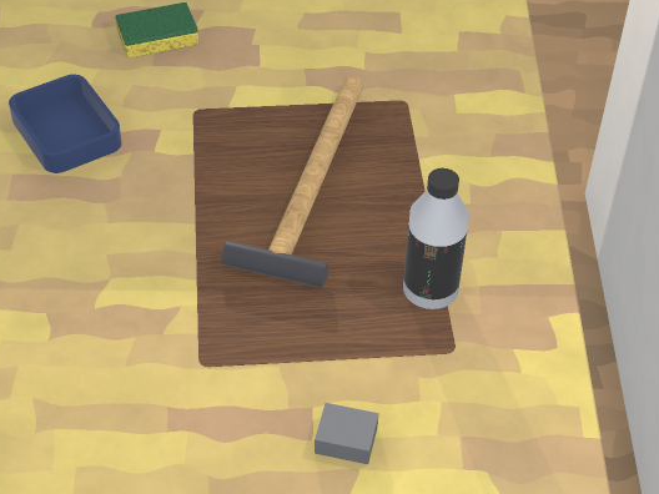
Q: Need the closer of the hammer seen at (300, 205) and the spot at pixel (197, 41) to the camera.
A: hammer seen at (300, 205)
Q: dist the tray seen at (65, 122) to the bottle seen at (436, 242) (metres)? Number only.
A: 0.5
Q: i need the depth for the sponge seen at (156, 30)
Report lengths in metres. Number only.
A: 1.6
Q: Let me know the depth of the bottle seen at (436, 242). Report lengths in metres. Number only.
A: 1.3
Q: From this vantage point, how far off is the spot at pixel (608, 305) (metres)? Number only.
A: 2.2
